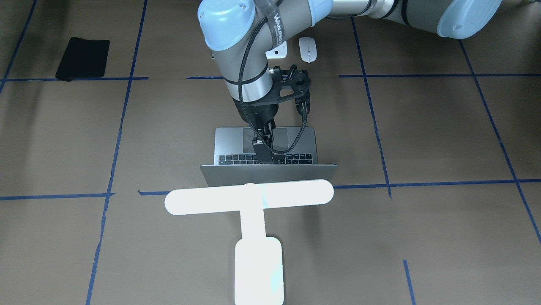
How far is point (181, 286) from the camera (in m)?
0.73
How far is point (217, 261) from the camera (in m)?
0.75
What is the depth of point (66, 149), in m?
0.86
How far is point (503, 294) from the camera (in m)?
0.75
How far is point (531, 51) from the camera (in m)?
1.11
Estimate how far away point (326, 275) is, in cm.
75.2
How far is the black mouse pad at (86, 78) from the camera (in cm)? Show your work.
True span ≈ 11.4 cm
Edge pixels: (68, 81), (104, 75)
Apparent span = √((104 − 68)² + (81 − 75)²) = 36 px
Focal length ≈ 290 px
Distance = focal length × true span ÷ apparent span = 290 × 11.4 ÷ 36 = 91.8 cm
